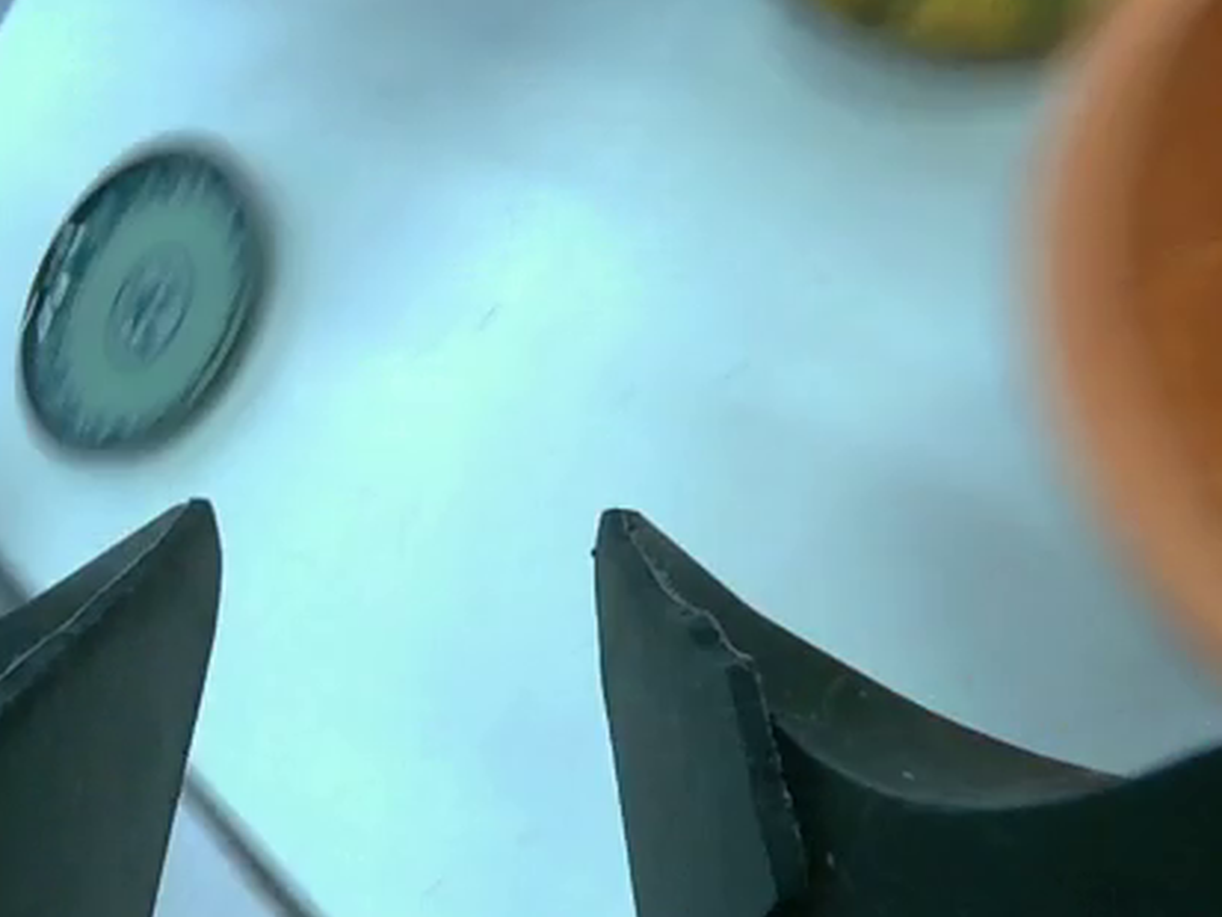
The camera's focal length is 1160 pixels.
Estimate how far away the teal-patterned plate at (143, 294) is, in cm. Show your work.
Actual size ≈ 14.4 cm
Edges: (71, 450), (215, 162)
Size in the image = √((215 − 71)² + (450 − 162)²) = 322 px
Depth = focal length × actual size / size in the image = 1160 × 14.4 / 322 = 51.9 cm
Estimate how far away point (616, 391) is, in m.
0.378
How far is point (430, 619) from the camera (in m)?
0.394
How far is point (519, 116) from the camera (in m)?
0.437
